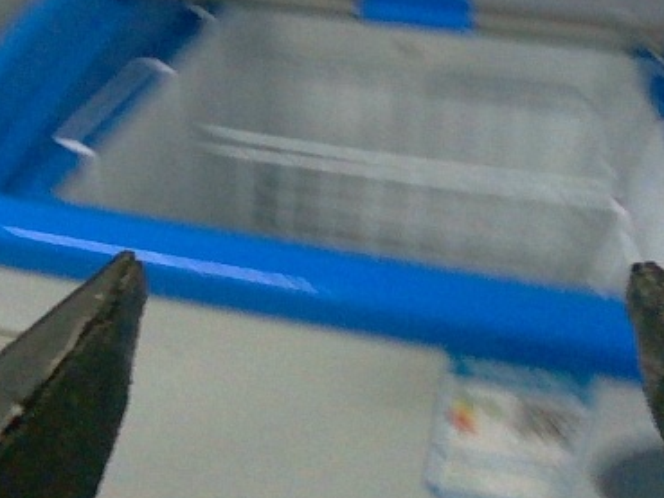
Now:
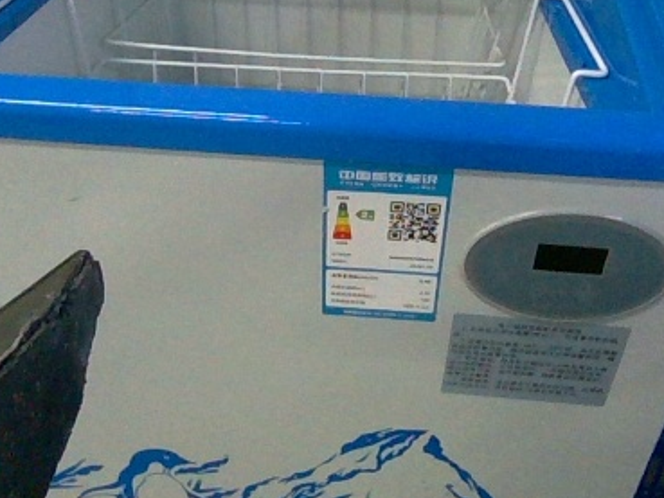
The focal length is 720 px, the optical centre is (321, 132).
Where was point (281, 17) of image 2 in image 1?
[375, 98]
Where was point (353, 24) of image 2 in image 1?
[449, 113]
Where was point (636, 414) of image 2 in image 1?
out of view
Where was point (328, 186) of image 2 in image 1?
[449, 375]
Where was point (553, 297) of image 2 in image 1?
out of view
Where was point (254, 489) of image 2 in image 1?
out of view
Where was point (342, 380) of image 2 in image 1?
out of view
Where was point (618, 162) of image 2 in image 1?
out of view
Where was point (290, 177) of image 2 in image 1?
[408, 361]
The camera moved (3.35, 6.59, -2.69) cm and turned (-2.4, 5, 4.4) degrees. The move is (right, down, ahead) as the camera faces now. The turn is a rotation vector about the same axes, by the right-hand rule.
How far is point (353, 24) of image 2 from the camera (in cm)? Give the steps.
Match in image 1: (449, 113)
Lens distortion: small
Without the rotation = (449, 113) rotated by (2.4, -5, -4.4) degrees = (382, 76)
Parallax in y = 76 - 24 = 52 px
Pixels from centre = 76 - 132 = -56 px
Depth = (focal length · move down - pixels from centre · move ahead) / parallax = (720 · 6.59 - (-56) · (-2.69)) / 52 = (4744.8 - 150.64) / 52 = 4594.16 / 52 = 88.3 cm
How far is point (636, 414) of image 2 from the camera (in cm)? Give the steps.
Match in image 1: out of view, so can't triangulate
Depth ≈ 42.0 cm
